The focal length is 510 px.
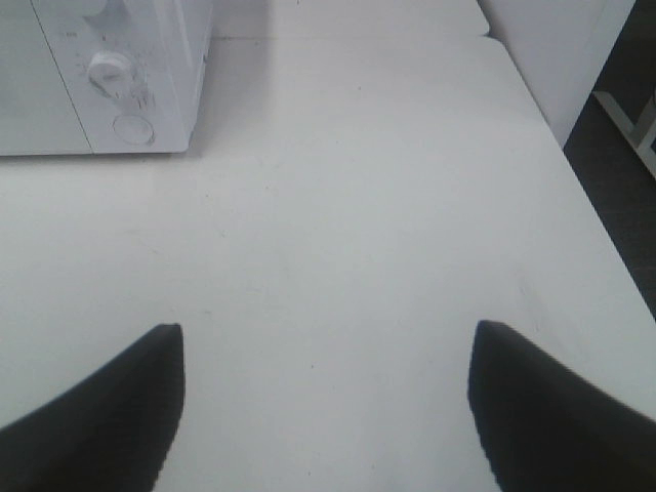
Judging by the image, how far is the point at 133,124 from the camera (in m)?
0.488

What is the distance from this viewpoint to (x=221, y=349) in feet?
1.295

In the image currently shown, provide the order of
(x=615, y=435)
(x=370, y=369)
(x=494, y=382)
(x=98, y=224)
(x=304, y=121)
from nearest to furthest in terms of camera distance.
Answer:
(x=615, y=435) → (x=494, y=382) → (x=370, y=369) → (x=98, y=224) → (x=304, y=121)

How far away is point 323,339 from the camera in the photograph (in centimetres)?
40.1

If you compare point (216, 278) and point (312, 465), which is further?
point (216, 278)

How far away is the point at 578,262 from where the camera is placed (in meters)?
0.459

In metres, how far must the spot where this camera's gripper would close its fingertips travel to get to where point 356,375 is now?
0.274

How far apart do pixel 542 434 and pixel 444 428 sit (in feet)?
0.961

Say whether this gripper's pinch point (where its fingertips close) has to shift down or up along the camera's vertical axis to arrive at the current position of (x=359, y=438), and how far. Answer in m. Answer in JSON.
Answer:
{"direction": "down", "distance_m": 0.114}

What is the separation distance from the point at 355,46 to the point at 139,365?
65.7 cm

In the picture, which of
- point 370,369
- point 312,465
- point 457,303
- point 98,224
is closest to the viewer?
point 312,465

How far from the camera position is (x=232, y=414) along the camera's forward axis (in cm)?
36.2

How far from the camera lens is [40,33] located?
0.416 meters

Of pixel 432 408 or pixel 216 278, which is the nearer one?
pixel 432 408

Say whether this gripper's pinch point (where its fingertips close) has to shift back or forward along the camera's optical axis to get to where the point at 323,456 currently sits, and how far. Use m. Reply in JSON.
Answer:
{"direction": "forward", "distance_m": 0.224}

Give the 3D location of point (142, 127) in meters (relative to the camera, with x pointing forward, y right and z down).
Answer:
(0.491, -0.176, -0.094)

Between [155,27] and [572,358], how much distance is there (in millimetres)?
420

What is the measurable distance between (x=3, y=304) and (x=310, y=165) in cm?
29.8

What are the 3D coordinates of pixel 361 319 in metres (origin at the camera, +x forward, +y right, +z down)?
(0.414, 0.027, 0.075)

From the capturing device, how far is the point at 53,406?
0.268 ft

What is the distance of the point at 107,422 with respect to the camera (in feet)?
0.262

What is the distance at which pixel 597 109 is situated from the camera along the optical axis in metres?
1.863

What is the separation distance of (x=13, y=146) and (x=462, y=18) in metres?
0.598

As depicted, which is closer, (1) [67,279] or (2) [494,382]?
(2) [494,382]

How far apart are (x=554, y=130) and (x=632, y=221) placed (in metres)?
1.075

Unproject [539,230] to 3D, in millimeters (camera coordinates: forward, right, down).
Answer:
(484, 199, 4)

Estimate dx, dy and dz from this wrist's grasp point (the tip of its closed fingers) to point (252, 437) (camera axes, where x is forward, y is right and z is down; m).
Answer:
(0.232, -0.051, 0.113)
